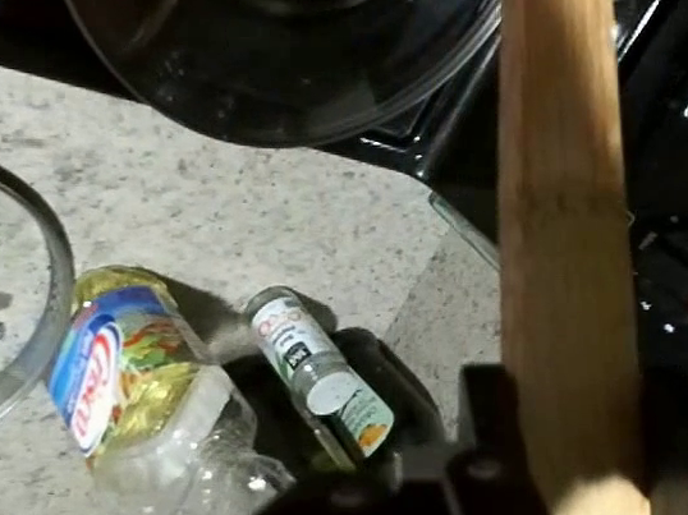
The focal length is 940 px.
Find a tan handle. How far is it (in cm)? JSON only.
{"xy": [565, 254], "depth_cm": 17.4}
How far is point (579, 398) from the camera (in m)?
0.163
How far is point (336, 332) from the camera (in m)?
0.794
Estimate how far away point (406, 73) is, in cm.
59.4
